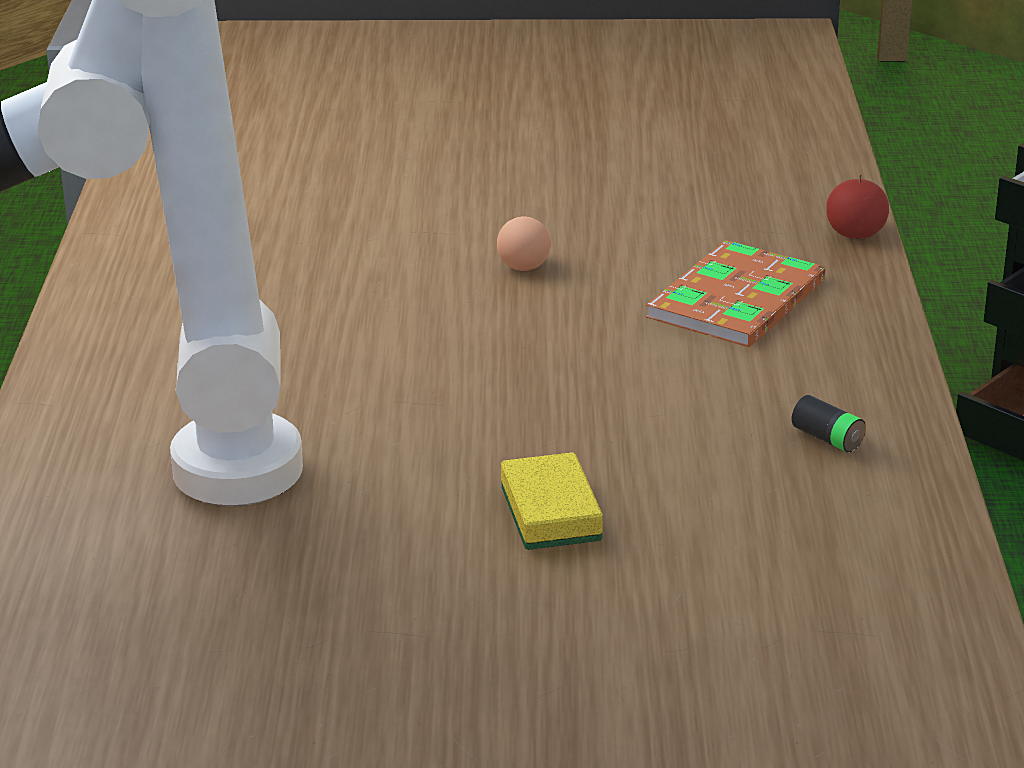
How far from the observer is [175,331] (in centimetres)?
222.9

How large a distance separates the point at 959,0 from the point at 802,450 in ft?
11.44

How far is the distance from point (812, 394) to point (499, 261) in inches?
16.16

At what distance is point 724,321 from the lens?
7.241 ft

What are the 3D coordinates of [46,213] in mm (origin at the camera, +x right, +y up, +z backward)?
(-954, 349, -4557)

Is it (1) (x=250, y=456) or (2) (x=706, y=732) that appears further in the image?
(1) (x=250, y=456)

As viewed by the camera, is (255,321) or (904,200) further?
(904,200)

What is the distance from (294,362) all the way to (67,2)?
11.034ft

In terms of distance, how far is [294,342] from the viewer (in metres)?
2.21

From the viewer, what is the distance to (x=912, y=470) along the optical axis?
1995 millimetres

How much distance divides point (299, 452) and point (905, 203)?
9.218ft

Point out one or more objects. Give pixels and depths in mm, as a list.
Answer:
- battery (828, 423): 2015 mm
- sponge (551, 501): 1905 mm

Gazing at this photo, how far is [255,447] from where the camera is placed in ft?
6.41

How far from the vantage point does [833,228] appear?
7.846ft

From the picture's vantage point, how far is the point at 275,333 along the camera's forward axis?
1.95 metres

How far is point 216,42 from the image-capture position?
1.78m

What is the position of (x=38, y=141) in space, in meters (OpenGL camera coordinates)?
(-0.384, 0.197, -1.805)

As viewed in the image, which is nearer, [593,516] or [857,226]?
[593,516]
